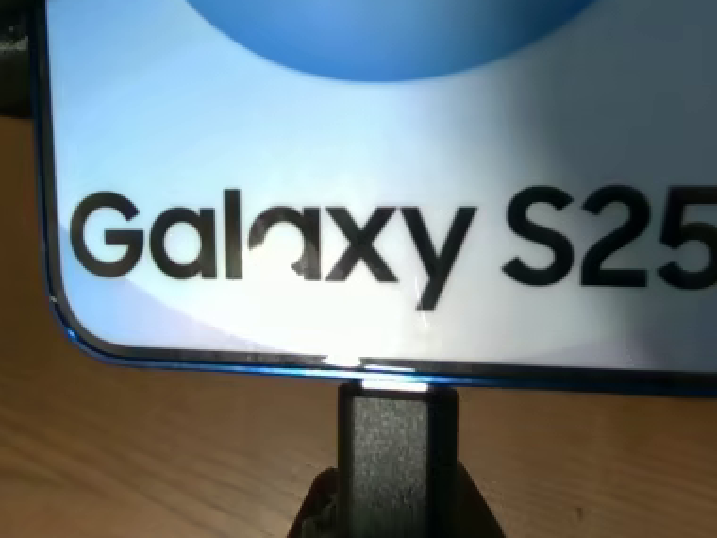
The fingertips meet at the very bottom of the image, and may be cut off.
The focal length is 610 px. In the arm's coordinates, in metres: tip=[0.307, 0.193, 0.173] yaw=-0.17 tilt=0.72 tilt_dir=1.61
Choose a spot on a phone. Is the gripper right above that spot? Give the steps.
Phone: at (421, 172)
Going straight down, the gripper lands at: (373, 526)
Offset right in the picture ≈ 0.012 m
Offset up in the picture ≈ 0.037 m
Picture right, in the arm's axes = (cos(yaw), sin(yaw)) = (cos(-0.17), sin(-0.17)) = (0.986, -0.169)
Picture up, in the arm's axes = (-sin(yaw), cos(yaw)) = (0.169, 0.986)
Move = offset right × picture right + offset up × picture up = 0.012 × (0.986, -0.169) + 0.037 × (0.169, 0.986) = (0.018, 0.034) m
New position = tip + move = (0.307, 0.193) + (0.018, 0.034) = (0.325, 0.227) m
Length of the move = √(0.018² + 0.034²) = 0.038 m
Lined up (within 0.02 m)? 0.038 ≥ 0.02, so no
